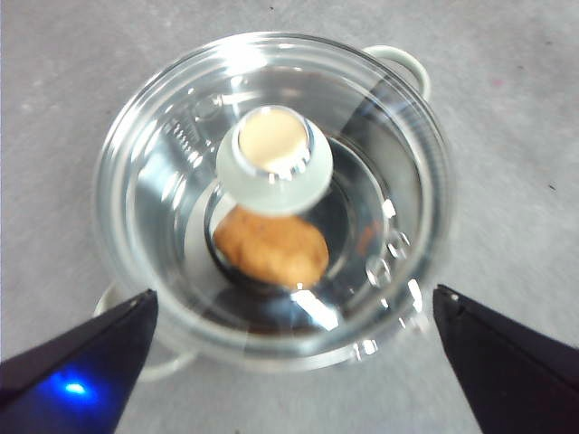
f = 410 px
the potato located at (271,246) side-to-side offset (inches):
0.7 to the left
